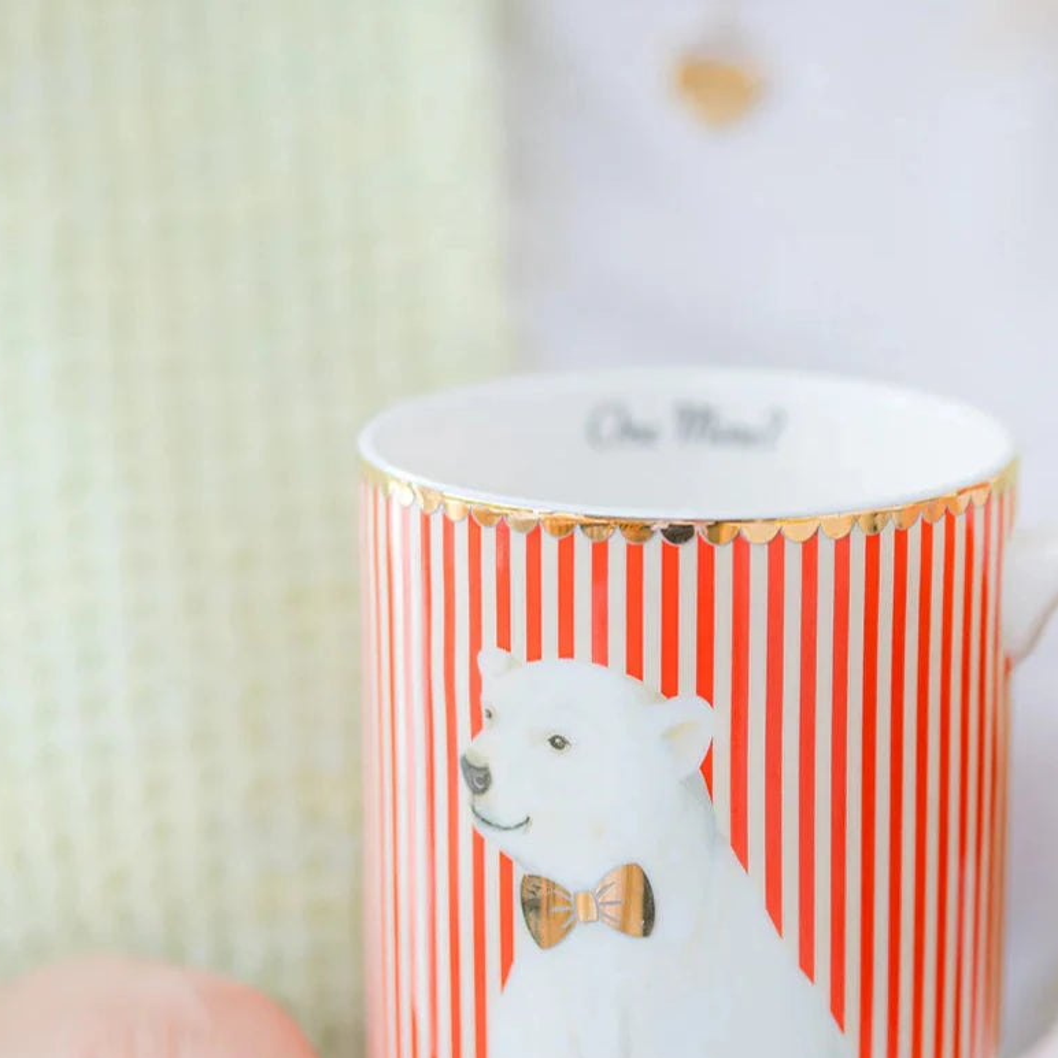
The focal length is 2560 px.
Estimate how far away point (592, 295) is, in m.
0.390
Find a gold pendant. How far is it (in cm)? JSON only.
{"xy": [718, 84], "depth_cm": 38.4}
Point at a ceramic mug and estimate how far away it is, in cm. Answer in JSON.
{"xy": [705, 831], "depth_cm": 27.4}
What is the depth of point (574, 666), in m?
0.271
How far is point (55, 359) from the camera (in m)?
0.370
